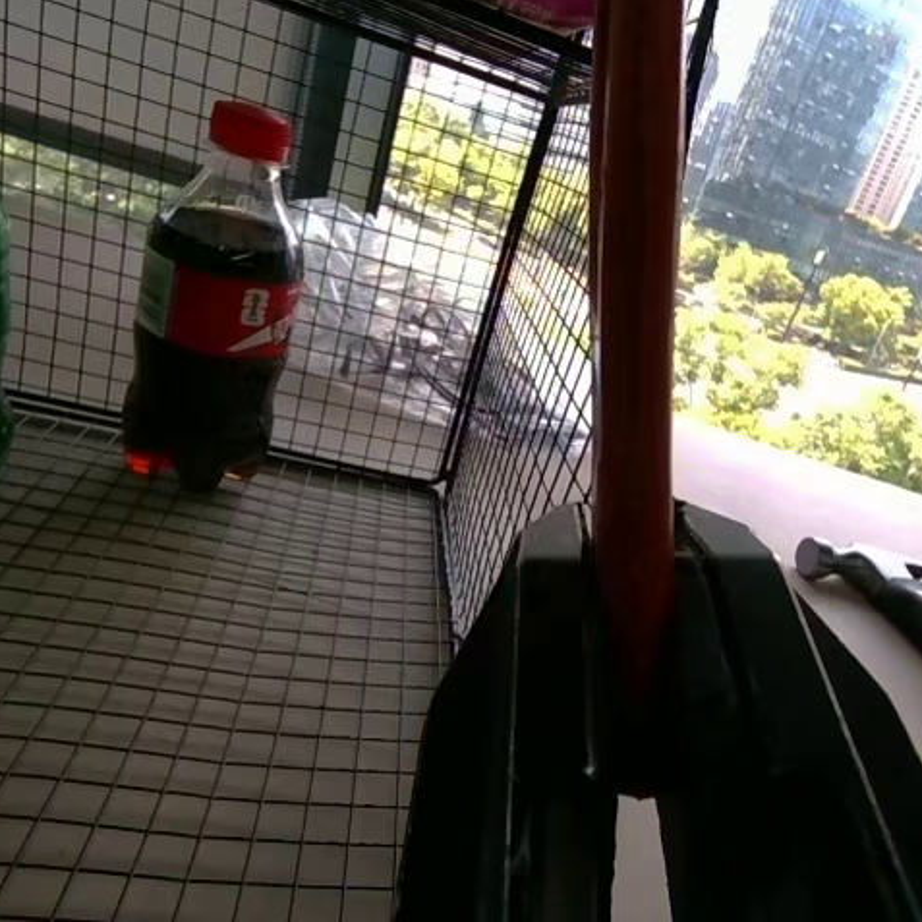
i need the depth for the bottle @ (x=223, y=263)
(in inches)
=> approximately 11.0 in
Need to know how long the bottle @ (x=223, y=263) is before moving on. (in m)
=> approximately 0.152 m
